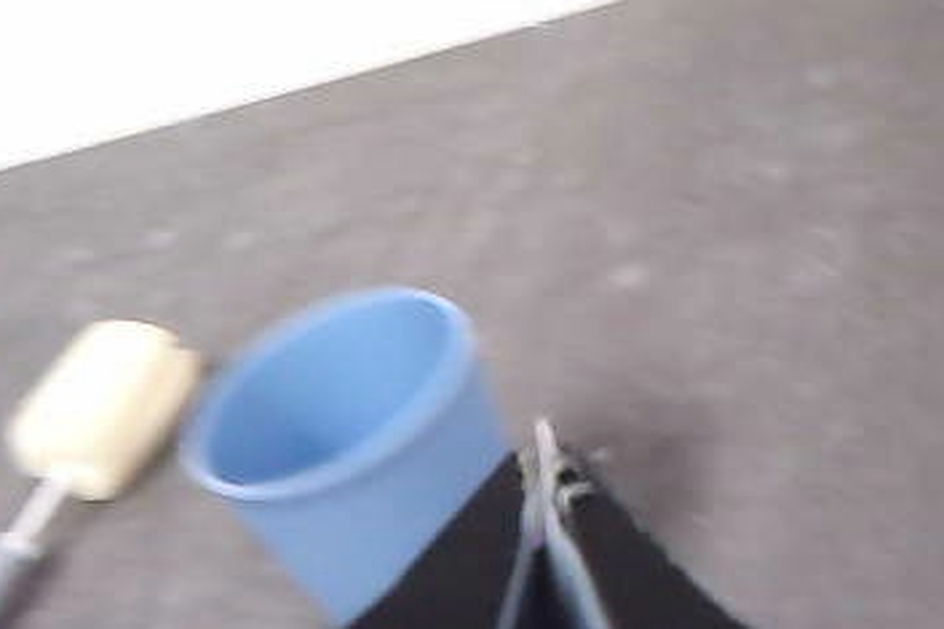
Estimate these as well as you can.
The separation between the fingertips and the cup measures 0.244 m.
